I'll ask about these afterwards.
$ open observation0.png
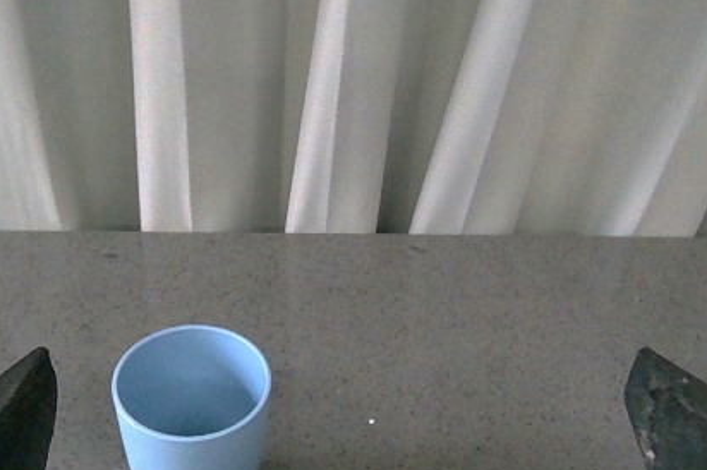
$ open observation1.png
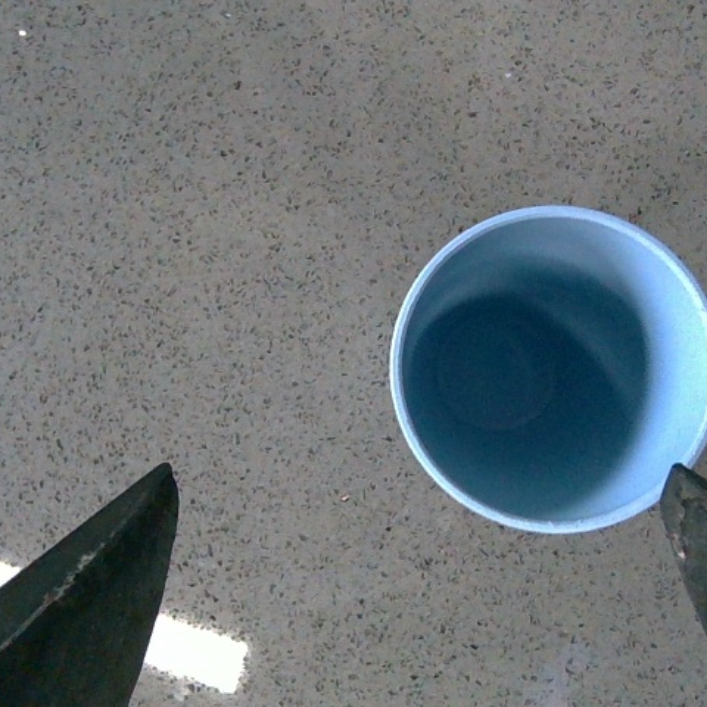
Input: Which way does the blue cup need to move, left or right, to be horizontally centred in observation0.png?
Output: Right.
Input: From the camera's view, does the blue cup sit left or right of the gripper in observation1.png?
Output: Right.
